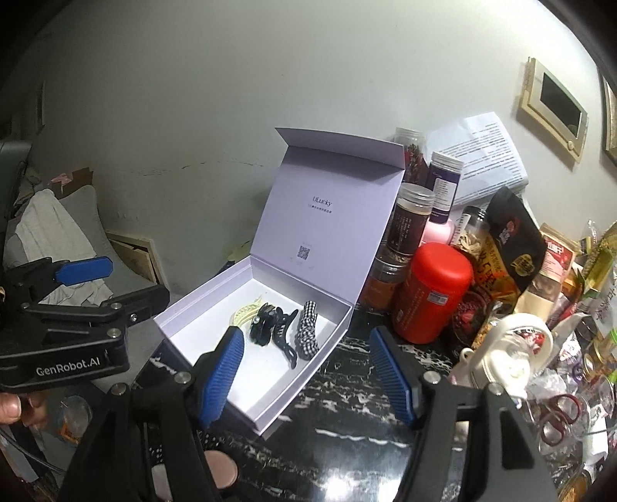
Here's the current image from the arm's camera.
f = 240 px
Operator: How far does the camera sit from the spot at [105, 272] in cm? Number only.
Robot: 15.6
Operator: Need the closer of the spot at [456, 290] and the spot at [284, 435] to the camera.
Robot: spot at [284, 435]
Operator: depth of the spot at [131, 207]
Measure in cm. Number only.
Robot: 71.0
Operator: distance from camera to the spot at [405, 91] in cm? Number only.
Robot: 33.5
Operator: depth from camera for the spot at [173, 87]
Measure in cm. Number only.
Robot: 42.9
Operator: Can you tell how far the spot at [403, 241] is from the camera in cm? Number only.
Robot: 34.5
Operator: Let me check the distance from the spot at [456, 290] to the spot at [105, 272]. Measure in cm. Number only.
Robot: 41.4
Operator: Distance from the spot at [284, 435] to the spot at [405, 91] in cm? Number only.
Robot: 59.8
